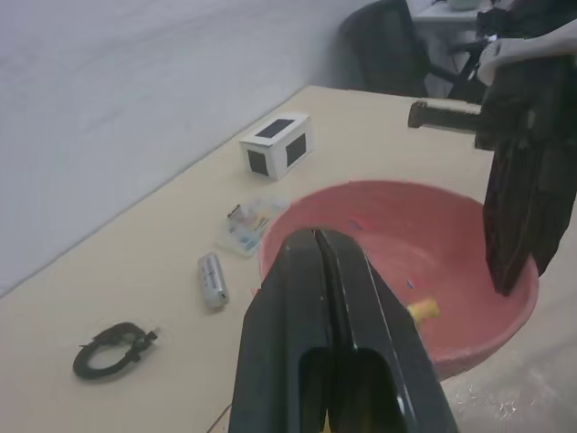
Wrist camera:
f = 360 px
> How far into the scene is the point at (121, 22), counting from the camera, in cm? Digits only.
52.1
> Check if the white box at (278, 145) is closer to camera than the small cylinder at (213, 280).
Nope
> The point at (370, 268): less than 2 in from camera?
Nope
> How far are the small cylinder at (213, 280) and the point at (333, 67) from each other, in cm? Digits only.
73.1
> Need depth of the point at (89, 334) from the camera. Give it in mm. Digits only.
380
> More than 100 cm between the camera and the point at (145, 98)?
Nope
